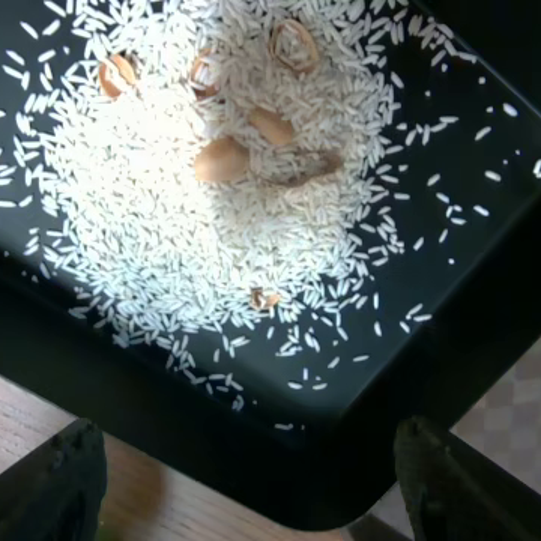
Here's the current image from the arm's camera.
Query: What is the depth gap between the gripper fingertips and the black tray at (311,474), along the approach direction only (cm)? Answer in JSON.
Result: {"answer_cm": 7.8}
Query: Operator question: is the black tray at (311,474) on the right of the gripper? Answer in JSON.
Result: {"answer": true}
